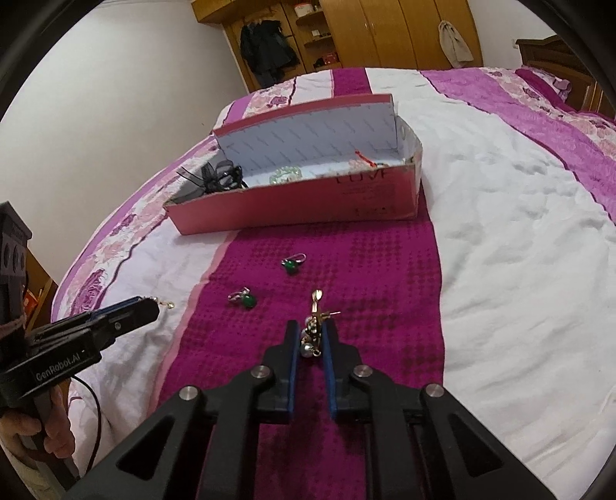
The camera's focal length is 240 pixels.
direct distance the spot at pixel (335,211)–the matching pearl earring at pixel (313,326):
10.3 centimeters
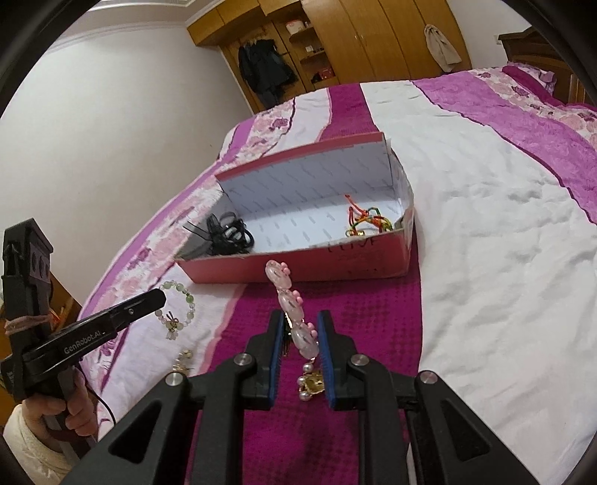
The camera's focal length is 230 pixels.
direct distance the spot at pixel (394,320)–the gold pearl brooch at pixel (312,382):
7.4 centimeters
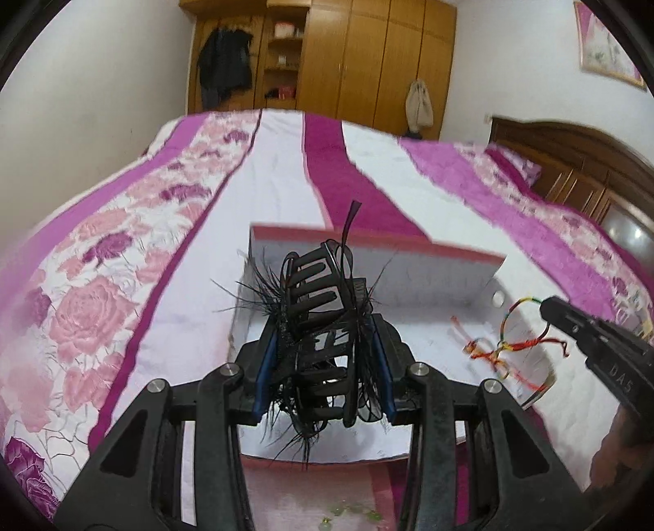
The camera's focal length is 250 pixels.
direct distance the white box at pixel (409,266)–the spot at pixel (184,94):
324.7 centimeters
